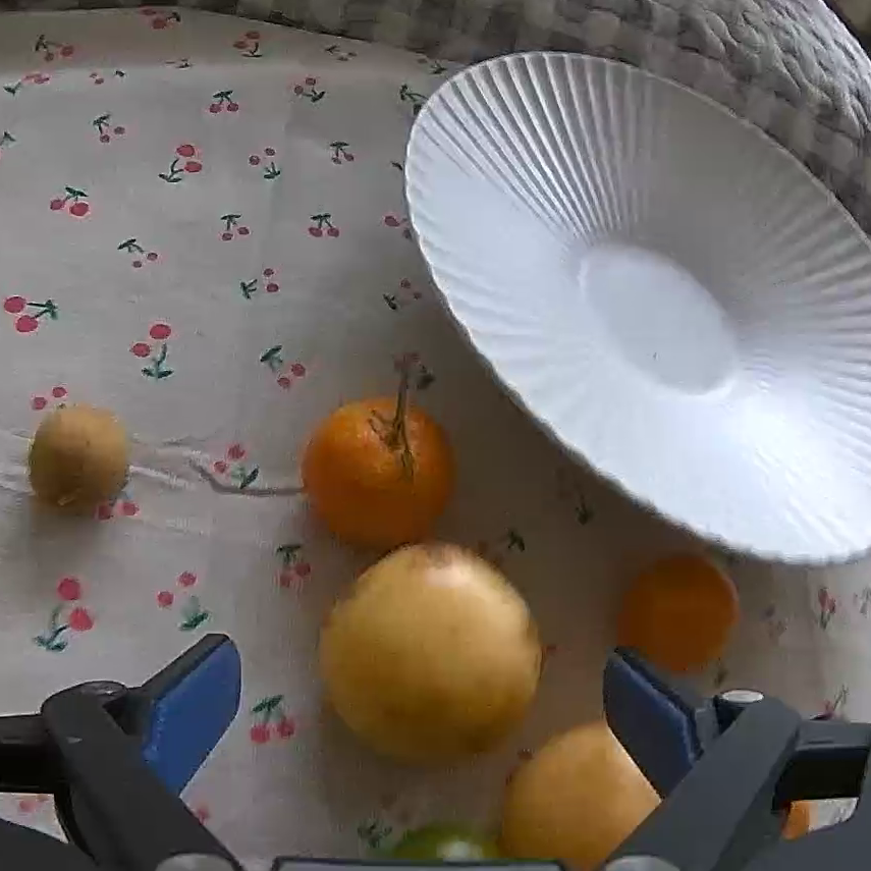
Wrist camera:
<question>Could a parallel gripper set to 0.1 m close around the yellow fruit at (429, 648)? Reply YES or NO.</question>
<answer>YES.</answer>
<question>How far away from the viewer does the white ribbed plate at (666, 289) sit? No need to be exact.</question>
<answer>Roughly 27 cm.</answer>
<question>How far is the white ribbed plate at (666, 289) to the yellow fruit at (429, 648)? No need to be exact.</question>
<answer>Roughly 18 cm.</answer>
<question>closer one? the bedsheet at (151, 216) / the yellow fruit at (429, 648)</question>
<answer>The yellow fruit.</answer>
